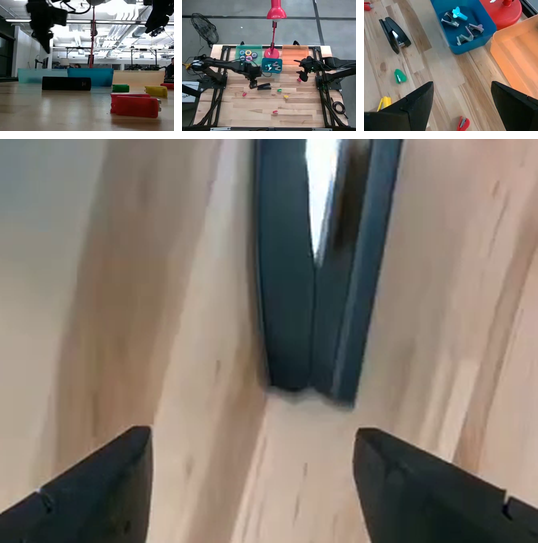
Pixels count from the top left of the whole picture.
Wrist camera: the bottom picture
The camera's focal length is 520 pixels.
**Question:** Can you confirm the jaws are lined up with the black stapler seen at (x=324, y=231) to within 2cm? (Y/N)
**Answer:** N

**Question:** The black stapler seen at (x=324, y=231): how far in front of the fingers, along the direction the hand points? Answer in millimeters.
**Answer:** about 100mm

